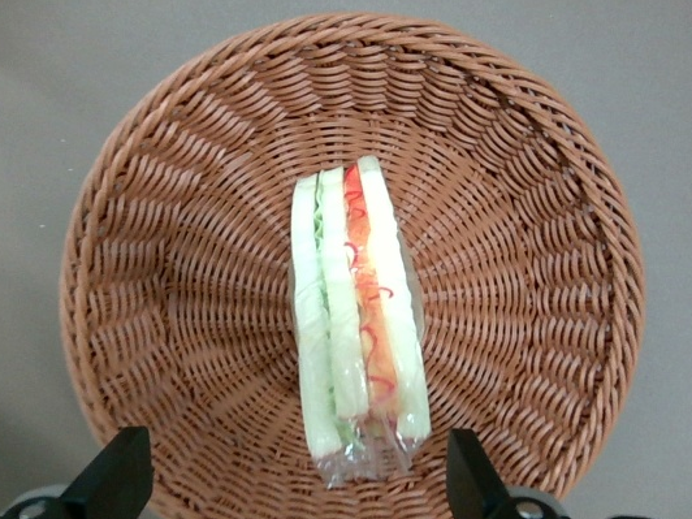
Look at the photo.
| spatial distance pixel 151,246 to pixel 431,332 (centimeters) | 16.8 |
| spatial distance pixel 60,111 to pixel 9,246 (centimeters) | 8.8 |
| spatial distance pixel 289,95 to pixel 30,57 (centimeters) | 16.1 |
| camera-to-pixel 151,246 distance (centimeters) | 28.6 |
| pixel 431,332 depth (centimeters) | 29.2 |
